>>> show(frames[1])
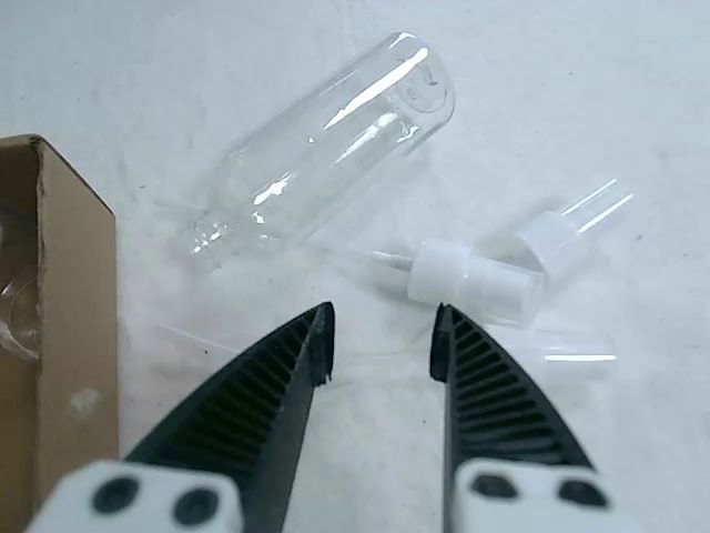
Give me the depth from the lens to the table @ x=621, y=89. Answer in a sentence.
It's about 22.4 cm away.
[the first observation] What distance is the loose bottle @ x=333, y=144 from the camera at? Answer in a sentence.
I'd estimate 21.7 cm.
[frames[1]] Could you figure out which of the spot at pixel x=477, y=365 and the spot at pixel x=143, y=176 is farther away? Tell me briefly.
the spot at pixel x=143, y=176
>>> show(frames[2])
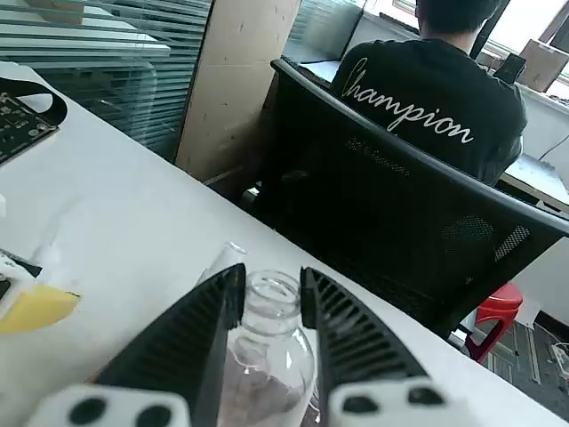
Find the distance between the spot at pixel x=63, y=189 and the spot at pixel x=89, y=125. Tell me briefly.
Roughly 17.1 cm in a straight line.
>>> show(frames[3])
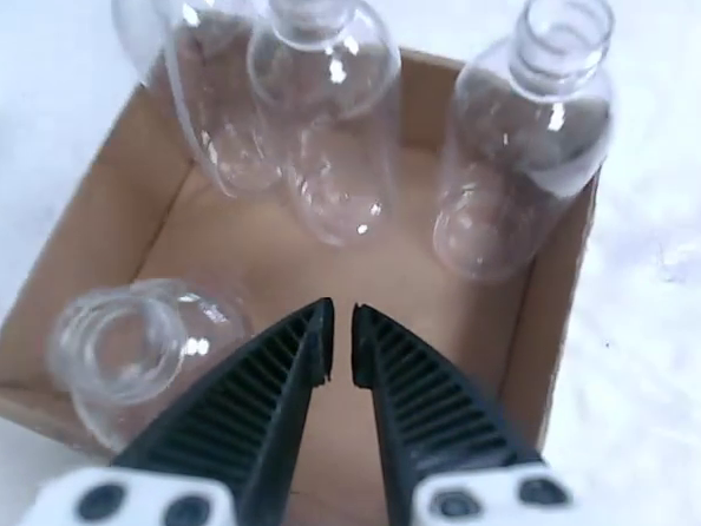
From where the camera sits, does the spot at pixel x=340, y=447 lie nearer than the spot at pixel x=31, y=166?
Yes
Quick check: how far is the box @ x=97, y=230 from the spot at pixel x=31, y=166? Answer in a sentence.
The distance is about 9.8 cm.
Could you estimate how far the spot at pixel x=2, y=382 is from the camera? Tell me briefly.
Somewhere near 16.4 cm.
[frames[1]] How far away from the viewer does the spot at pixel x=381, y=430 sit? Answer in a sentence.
I'd say 17.6 cm.
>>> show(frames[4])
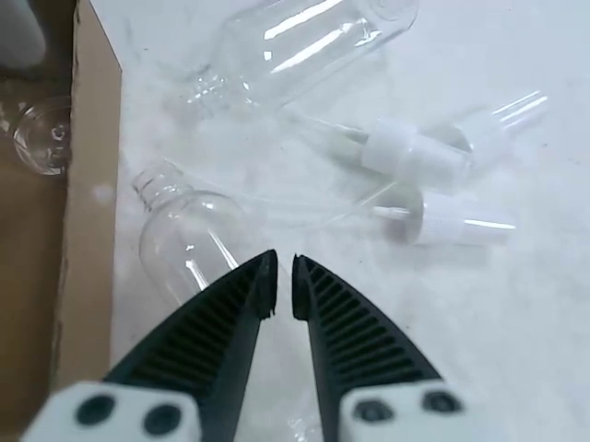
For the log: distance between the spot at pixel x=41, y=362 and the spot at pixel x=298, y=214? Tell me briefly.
Around 12.1 cm.
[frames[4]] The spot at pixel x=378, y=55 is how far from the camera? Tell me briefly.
22.9 cm, roughly.
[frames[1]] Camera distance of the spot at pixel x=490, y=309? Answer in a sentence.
Its depth is about 17.3 cm.
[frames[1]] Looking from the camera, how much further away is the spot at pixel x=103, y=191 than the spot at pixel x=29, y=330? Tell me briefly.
Close to 2.8 cm.
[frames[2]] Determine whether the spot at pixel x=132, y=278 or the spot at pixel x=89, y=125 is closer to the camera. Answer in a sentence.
The spot at pixel x=132, y=278 is closest.
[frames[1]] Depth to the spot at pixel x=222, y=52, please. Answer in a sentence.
I'd say 24.1 cm.
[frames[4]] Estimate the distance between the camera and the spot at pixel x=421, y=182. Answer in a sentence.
The camera is 19.2 cm from the spot at pixel x=421, y=182.
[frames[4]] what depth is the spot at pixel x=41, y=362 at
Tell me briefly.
Close to 16.5 cm.
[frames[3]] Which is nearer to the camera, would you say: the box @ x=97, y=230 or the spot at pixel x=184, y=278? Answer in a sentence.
The closer one is the box @ x=97, y=230.
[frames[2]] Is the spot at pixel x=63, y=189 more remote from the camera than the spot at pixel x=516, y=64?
No
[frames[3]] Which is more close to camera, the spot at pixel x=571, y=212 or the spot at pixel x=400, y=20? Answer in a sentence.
The spot at pixel x=571, y=212 is in front.
